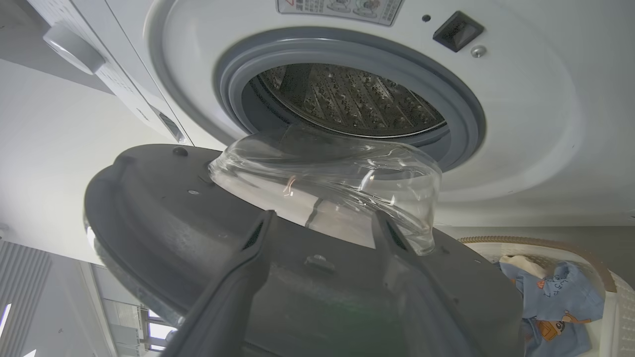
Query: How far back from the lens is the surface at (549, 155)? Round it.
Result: roughly 20 cm
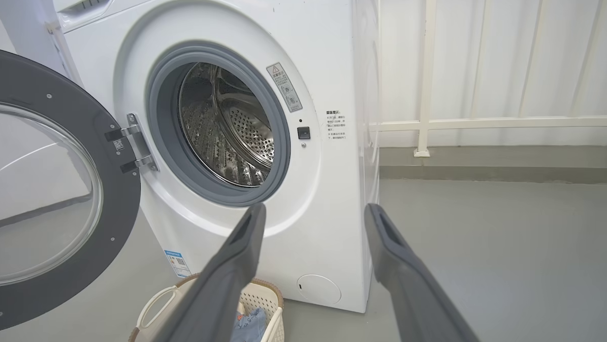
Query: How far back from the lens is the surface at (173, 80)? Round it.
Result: roughly 48 cm
